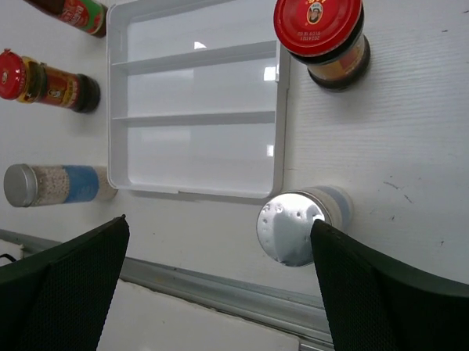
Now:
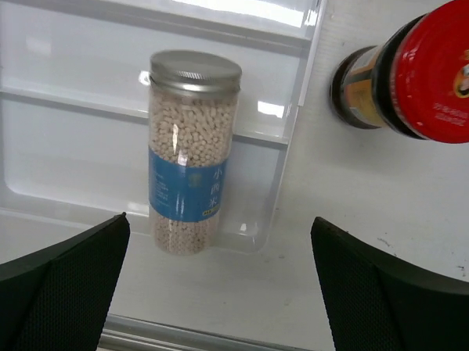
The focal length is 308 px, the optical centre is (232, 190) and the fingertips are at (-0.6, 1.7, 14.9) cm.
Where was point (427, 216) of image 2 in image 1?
[428, 153]
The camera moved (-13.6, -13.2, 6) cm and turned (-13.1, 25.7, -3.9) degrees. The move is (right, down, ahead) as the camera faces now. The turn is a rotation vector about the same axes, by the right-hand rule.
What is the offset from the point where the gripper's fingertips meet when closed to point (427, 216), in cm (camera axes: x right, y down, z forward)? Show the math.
Match in image 1: (428, 153)
Lens distortion: small
Without the rotation = (428, 153) rotated by (13.1, -25.7, 3.9) degrees = (277, 97)
Shift in x = 277 − 427 = -150 px
Pixels from centre = 277 − 232 = 45 px
Depth = (focal length × move right − pixels from centre × move ahead) / shift = (308 × (-13.6) − 45 × 6) / (-150) = (-4188.8 − 270) / (-150) = -4458.8 / (-150) = 29.7 cm
Right of the camera ≈ 19.2 cm
Down from the camera ≈ 2.6 cm
From the fingertips = (right, down, depth) − fingertips = (19.2, 2.6, 29.7) − (-0.6, 1.7, 14.9) = (19.8, 0.9, 14.8) cm
If I closed now, would that point be between the fingertips? no
